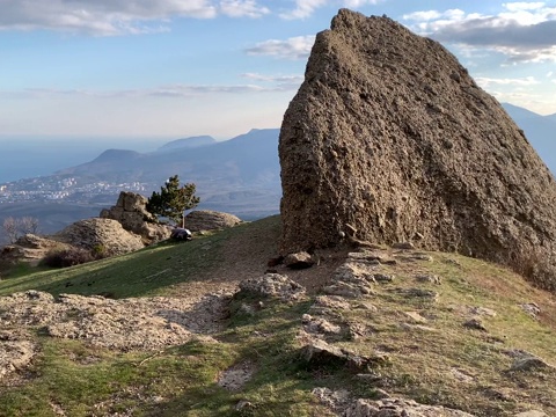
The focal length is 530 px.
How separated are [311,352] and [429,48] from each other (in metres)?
26.1

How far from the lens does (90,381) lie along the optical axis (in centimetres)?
920

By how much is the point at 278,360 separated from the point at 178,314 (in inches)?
215

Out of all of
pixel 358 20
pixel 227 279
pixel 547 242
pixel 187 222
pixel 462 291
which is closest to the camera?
pixel 462 291

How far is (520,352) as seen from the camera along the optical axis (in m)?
10.8

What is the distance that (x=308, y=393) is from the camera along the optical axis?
862 cm

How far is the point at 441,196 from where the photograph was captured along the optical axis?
79.8 feet

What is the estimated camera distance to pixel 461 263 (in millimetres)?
20402

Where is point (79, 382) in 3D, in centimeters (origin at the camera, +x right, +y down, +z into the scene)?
(-346, 304, 911)

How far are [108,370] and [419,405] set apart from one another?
18.3 ft

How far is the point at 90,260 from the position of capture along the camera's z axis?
4007cm

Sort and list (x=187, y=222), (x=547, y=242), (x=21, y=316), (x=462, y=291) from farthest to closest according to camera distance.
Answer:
(x=187, y=222) → (x=547, y=242) → (x=462, y=291) → (x=21, y=316)

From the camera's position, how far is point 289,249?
21.2 metres

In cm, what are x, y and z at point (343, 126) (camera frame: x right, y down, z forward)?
(283, -354, 2318)

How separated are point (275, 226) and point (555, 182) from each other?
15.7m

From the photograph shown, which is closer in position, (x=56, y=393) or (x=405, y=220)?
(x=56, y=393)

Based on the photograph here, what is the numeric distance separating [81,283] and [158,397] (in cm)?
1815

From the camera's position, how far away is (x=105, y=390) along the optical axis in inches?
352

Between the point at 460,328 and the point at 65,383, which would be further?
the point at 460,328

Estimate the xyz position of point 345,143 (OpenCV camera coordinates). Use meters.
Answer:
(2.83, -2.74, 22.36)

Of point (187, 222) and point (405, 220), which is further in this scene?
point (187, 222)

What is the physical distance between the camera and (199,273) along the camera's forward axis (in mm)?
21366

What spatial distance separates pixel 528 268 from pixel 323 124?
10.8 meters
